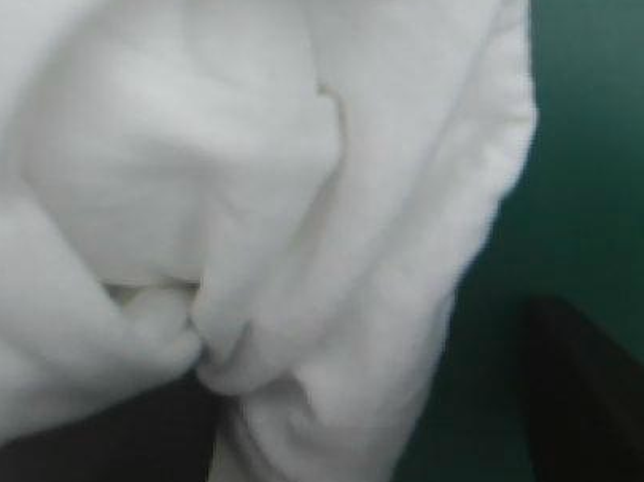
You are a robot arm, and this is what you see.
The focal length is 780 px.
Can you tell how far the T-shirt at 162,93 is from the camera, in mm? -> 76
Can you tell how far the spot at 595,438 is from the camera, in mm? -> 92
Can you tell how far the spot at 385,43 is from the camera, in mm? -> 79
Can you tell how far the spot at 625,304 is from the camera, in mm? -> 114
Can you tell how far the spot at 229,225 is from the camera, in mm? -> 86
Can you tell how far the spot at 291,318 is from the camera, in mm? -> 92
